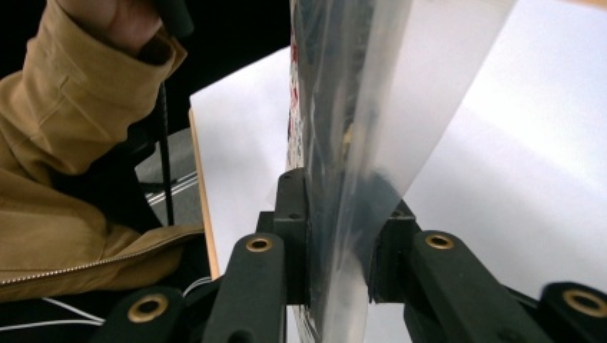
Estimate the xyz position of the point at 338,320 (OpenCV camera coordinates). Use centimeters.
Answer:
(0.9, 4.0, 8.3)

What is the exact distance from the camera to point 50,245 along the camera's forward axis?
0.317 meters

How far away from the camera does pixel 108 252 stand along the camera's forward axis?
0.356 meters

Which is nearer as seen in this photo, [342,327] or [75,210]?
[342,327]

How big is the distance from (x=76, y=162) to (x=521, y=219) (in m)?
0.470

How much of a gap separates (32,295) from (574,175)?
46.5 centimetres

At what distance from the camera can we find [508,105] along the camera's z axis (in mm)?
309

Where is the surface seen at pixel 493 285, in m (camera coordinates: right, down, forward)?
(0.035, 0.021, 0.057)

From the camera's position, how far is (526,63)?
33.9 cm

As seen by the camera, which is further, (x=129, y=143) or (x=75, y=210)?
(x=129, y=143)

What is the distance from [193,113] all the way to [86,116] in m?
0.202

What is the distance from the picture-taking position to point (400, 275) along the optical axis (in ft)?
0.261

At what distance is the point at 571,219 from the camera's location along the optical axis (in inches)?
8.84

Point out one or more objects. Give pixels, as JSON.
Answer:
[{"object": "plastic film", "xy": [358, 143]}]

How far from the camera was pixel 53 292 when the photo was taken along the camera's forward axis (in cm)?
28.0

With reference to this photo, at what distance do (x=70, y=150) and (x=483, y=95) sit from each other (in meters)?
0.466

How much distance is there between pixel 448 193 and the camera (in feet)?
0.883

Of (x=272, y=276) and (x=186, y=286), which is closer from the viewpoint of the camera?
(x=272, y=276)
